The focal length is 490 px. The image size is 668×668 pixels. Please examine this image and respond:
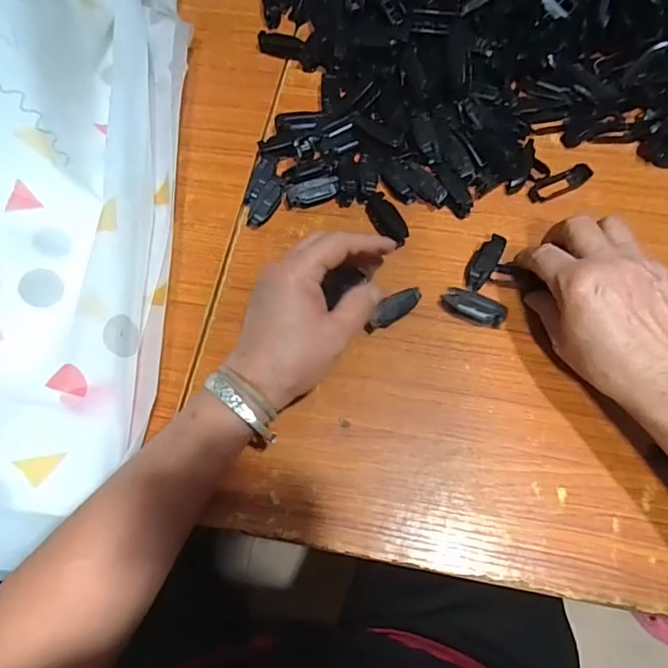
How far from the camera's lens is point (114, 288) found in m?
0.37

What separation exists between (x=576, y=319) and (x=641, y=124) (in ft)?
0.86

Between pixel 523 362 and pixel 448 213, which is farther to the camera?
pixel 448 213

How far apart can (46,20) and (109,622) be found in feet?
1.53

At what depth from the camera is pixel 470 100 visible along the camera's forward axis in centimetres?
42.7

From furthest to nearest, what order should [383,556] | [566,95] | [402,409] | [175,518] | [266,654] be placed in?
[566,95], [266,654], [402,409], [383,556], [175,518]

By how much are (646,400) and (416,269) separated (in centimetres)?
18.9

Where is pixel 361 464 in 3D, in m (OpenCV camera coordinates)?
(0.020, 0.093, 0.348)

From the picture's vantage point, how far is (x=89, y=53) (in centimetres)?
45.7

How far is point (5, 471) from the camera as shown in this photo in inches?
13.21

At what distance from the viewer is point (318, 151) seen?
1.422 ft

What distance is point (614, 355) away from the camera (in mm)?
297

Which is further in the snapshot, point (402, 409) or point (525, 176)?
point (525, 176)

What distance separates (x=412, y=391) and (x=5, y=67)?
0.40 meters

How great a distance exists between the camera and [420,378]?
0.37 meters

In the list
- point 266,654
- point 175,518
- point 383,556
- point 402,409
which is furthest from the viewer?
point 266,654

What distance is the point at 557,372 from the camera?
14.60 inches

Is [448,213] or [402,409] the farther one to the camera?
[448,213]

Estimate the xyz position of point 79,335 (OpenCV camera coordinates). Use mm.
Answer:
(-185, 1, 354)

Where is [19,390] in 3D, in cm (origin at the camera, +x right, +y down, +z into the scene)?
(-22.6, 4.1, 34.9)

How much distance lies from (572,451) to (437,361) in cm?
11.4

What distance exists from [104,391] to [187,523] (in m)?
0.11

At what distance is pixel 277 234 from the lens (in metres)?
0.42
